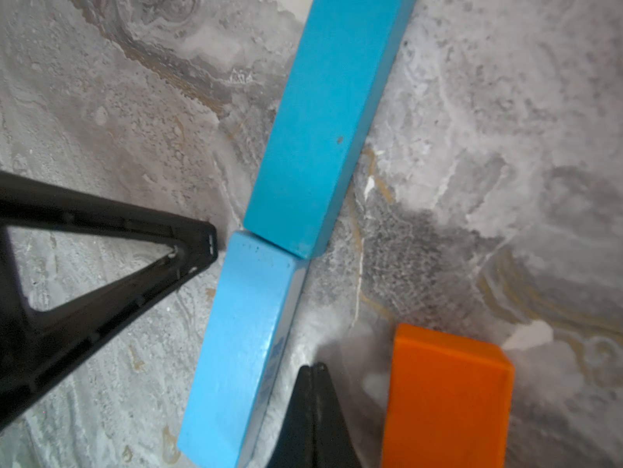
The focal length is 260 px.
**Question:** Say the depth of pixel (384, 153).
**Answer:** Around 89 mm.

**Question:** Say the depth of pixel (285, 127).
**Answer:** Around 85 mm.

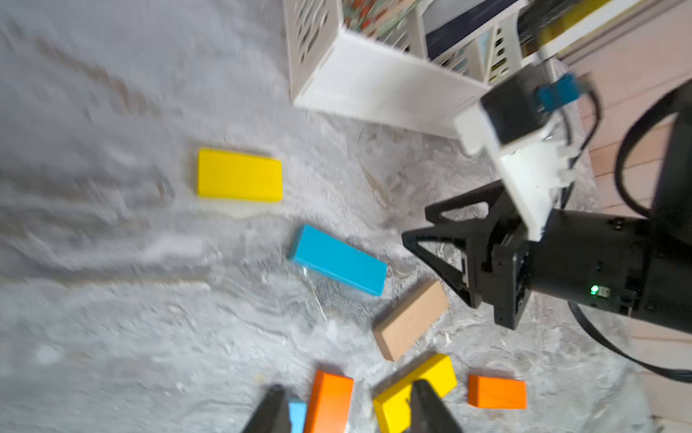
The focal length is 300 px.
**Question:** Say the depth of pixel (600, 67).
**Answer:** Around 624 mm.

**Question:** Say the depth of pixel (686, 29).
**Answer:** Around 528 mm.

